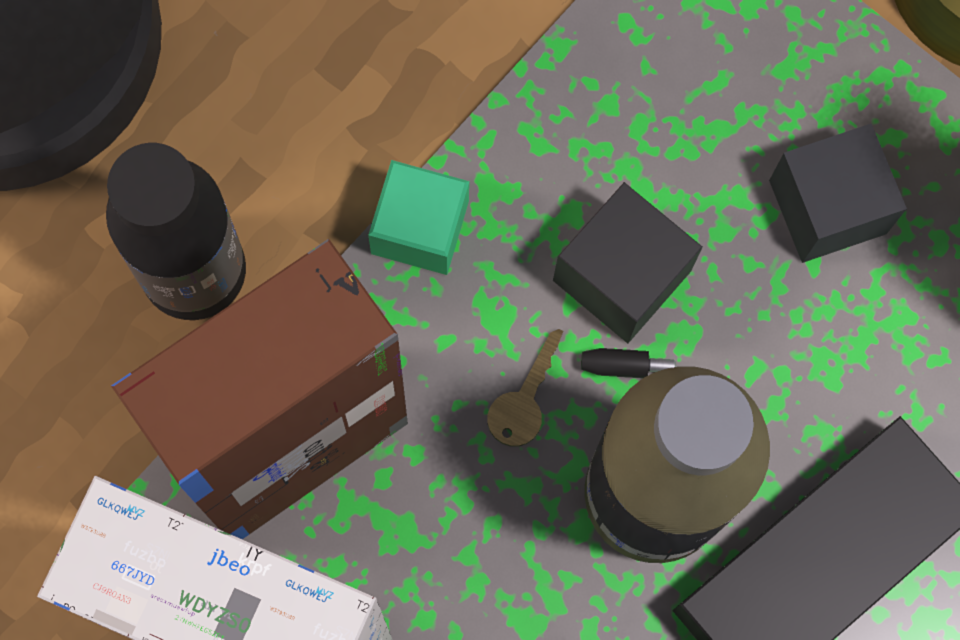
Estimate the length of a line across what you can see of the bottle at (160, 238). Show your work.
Actual size ~ 4.1 cm
Edge pixels: (124, 259), (224, 202)
Apparent size = sqrt((224 - 124)**2 + (259 - 202)**2) = 115 px
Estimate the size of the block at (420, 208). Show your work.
Actual size ~ 4.0 cm
Edge pixels: (405, 263), (431, 171)
Apparent size = sqrt((431 - 405)**2 + (263 - 171)**2) = 96 px
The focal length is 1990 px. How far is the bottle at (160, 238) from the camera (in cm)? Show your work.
Depth = focal length * actual size / apparent size = 1990 * 4.1 / 115 = 70.9 cm
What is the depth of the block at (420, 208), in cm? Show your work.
Depth = focal length * actual size / apparent size = 1990 * 4.0 / 96 = 82.9 cm
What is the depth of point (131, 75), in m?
0.783
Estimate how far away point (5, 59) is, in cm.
70.7
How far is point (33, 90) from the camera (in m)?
0.743
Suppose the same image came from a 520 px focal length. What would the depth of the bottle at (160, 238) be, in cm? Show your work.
Depth = focal length * actual size / apparent size = 520 * 4.1 / 115 = 18.5 cm
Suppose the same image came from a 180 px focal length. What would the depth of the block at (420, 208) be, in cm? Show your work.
Depth = focal length * actual size / apparent size = 180 * 4.0 / 96 = 7.5 cm
